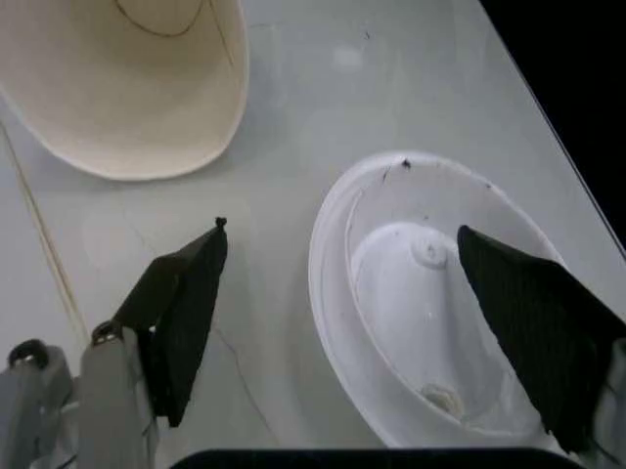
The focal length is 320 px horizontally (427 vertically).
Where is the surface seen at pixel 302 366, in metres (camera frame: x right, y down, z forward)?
(-0.002, 0.033, 0.107)

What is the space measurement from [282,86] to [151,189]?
90 millimetres

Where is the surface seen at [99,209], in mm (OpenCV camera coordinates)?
(-90, -9, 134)

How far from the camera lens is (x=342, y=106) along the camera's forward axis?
0.19 meters

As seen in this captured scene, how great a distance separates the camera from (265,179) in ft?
0.49

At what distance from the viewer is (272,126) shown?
0.561 ft

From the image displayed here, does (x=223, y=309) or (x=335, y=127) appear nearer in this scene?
(x=223, y=309)

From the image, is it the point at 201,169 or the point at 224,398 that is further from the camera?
the point at 201,169

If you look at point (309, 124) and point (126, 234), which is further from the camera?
point (309, 124)

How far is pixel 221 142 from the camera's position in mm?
135

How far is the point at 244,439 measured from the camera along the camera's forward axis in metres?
0.10

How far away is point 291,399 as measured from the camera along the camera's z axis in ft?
0.33

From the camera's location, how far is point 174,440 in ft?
0.31

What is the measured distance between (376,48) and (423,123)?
0.07 meters

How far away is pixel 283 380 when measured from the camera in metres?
0.10

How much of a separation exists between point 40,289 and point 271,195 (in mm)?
91

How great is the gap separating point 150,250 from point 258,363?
0.189 feet
